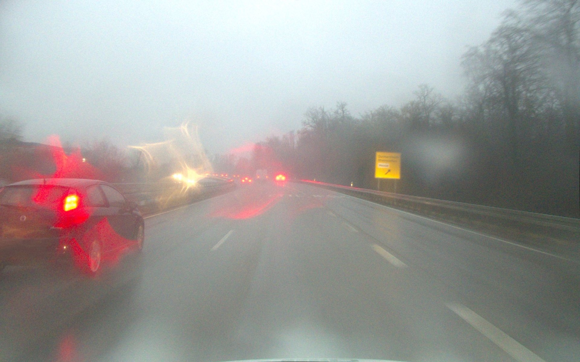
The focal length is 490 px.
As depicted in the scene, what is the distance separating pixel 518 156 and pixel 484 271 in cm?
4713

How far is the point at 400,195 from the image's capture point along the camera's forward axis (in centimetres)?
4352

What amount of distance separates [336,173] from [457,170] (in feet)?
49.4

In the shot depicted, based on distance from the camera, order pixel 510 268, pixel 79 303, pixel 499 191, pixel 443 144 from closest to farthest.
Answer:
pixel 79 303, pixel 510 268, pixel 499 191, pixel 443 144

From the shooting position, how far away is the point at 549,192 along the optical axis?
65.2ft

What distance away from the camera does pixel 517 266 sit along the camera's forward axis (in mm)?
9155

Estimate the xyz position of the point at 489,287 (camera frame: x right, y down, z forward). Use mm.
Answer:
(2924, 1574, 7316)

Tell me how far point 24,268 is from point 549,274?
26.1ft

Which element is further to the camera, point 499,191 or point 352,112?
point 352,112

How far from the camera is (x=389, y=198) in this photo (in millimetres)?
43642

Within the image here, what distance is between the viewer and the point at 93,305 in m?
5.95

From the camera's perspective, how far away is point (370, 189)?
43.9 m

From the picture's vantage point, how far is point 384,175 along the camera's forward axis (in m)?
43.7

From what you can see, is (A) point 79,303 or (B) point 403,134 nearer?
(A) point 79,303

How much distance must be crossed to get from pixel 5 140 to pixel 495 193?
116ft

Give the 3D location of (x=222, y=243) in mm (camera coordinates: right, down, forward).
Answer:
(-1760, 1507, 11810)

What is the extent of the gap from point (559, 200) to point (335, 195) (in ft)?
85.7

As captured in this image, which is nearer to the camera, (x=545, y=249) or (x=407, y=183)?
(x=545, y=249)

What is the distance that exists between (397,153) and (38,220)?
131ft

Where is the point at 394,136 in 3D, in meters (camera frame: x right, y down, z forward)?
(8.90, -3.52, 43.51)

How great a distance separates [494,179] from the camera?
27010 millimetres

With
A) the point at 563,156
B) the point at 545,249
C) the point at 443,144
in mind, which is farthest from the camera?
the point at 443,144

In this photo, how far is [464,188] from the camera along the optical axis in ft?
100
